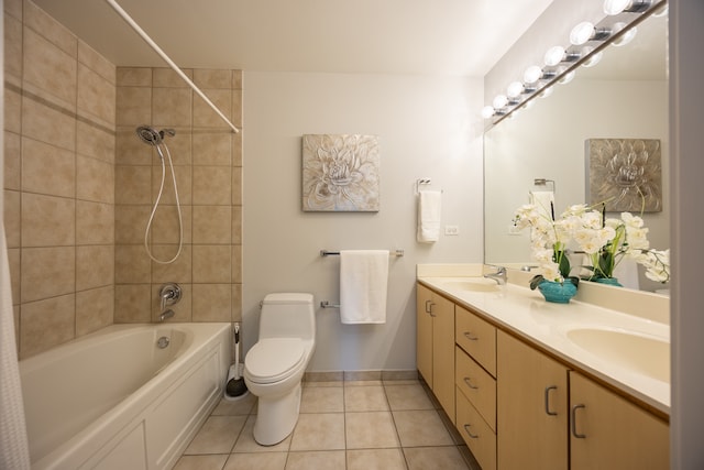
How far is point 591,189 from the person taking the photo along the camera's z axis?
114 centimetres

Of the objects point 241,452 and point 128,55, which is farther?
point 128,55

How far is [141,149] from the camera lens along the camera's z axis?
1801 millimetres

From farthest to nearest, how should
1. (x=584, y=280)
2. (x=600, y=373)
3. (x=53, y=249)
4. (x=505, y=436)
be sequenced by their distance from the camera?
1. (x=53, y=249)
2. (x=584, y=280)
3. (x=505, y=436)
4. (x=600, y=373)

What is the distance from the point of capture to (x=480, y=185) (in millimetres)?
1954

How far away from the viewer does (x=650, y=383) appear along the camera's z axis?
0.54 metres

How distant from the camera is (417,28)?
1.49m

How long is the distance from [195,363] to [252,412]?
1.57 ft

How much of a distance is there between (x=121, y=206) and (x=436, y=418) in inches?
98.5

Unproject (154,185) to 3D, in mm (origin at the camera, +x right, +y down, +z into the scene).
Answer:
(-1406, -353, 1813)

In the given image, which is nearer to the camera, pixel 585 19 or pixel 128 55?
pixel 585 19

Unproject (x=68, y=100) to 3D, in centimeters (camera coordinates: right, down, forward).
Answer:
(-166, -79, 149)

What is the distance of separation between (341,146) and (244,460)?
1.88 m

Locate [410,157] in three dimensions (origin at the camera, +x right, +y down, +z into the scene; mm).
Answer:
(443, -579, 1915)

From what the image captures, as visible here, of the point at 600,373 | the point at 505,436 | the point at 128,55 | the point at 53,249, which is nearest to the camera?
the point at 600,373

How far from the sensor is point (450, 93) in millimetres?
1930

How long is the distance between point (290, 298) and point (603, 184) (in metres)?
1.76

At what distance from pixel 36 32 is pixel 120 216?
104 cm

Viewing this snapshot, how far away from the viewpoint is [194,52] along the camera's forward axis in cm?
170

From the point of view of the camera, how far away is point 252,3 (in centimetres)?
135

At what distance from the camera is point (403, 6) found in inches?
53.2

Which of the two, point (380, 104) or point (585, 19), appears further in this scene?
point (380, 104)

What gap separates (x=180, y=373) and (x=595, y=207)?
210cm
